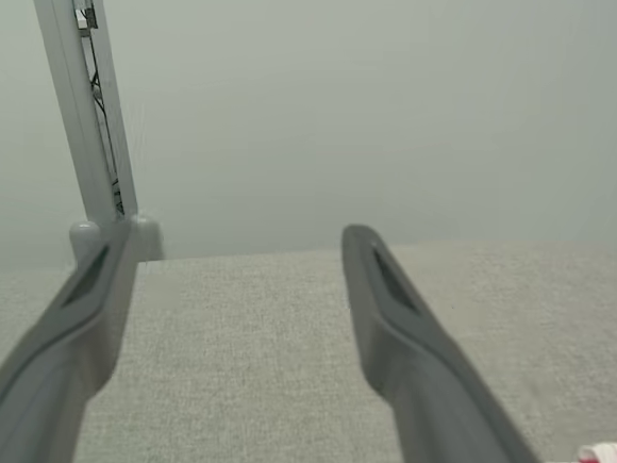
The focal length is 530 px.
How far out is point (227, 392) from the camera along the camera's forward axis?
0.802ft

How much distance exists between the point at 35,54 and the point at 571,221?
658 mm

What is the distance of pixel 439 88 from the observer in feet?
1.920

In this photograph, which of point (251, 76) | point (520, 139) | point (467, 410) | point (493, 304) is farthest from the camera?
point (520, 139)

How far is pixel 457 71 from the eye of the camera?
1.895 feet

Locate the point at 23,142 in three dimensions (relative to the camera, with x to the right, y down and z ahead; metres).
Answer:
(-0.320, -0.101, 0.550)

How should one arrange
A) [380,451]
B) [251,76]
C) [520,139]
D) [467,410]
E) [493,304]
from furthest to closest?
1. [520,139]
2. [251,76]
3. [493,304]
4. [380,451]
5. [467,410]

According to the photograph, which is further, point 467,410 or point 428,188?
point 428,188

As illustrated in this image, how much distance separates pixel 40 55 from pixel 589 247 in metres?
0.524

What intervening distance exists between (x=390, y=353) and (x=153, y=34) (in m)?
0.517

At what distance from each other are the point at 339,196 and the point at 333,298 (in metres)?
0.337

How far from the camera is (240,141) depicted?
23.21 inches

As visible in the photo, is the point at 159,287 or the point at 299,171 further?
the point at 299,171

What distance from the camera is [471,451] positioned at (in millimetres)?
68

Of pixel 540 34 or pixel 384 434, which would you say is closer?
pixel 384 434

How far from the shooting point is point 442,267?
1.147ft

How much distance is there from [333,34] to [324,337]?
0.368 metres

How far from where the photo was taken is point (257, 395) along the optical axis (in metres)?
0.243

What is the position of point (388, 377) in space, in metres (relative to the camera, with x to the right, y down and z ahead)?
(0.012, 0.023, 0.085)

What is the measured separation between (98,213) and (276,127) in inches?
9.48

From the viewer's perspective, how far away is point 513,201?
66.8 centimetres

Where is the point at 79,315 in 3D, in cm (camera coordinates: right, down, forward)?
(-3.6, 1.3, 7.8)

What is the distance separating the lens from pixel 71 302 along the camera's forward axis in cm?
8.1
